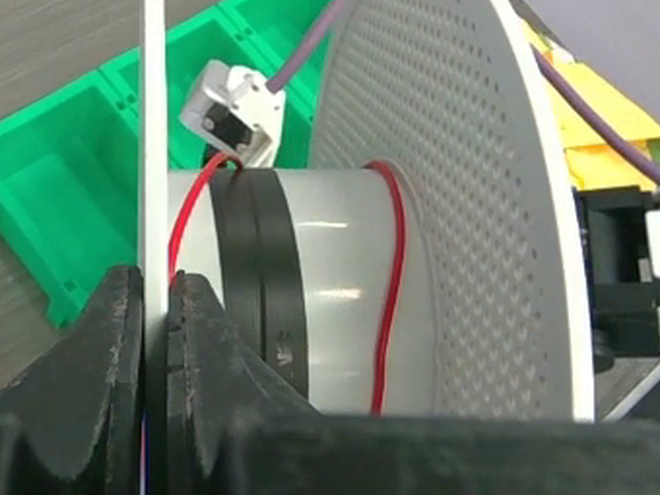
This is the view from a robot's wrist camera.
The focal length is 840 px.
In this image, is the spot at pixel (525, 195) over 0.07m away from the camera? Reply YES or NO.
Answer: YES
In this image, is the spot at pixel (571, 41) over 0.4m away from the camera? Reply YES or NO.
Answer: YES
In this image, is the spot at pixel (387, 488) over 0.02m away from the camera? Reply YES or NO.
Answer: YES
In this image, is the spot at pixel (354, 352) over 0.095m away from the camera? Reply YES or NO.
Answer: YES
In this image, is the spot at pixel (478, 365) over 0.31m away from the camera? Reply YES or NO.
Answer: NO
In this image, is the spot at pixel (294, 259) over 0.08m away from the camera? Reply YES or NO.
Answer: YES
